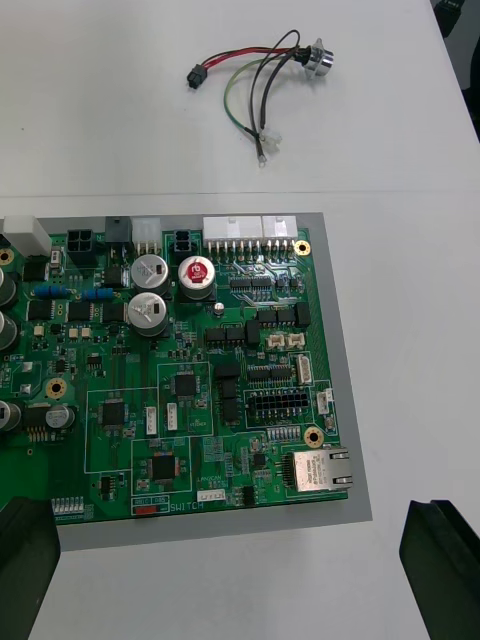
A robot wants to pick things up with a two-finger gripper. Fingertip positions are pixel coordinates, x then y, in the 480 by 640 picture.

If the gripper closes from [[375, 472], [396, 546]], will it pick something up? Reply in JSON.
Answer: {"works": false, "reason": "misses"}

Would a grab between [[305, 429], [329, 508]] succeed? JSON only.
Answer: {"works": true}

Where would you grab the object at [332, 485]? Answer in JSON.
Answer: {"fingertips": [[310, 424], [324, 515]]}

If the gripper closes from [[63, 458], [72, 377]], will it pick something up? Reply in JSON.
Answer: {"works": true}

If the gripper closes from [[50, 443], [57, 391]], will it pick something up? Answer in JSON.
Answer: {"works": true}

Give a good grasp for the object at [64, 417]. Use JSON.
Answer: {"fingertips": [[53, 355], [63, 485]]}

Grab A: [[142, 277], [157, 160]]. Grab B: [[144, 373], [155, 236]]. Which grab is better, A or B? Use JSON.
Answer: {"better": "B", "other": "finger_hits_object"}

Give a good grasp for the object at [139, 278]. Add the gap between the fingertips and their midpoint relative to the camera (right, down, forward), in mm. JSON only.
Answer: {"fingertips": [[125, 263], [180, 336]], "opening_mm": 48, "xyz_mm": [-41, -11, 196]}

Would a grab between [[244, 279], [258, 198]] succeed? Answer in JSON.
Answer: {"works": true}

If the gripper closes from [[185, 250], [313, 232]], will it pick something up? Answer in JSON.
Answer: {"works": false, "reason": "blocked"}

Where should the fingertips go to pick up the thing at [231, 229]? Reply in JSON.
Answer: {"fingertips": [[247, 205], [252, 271]]}

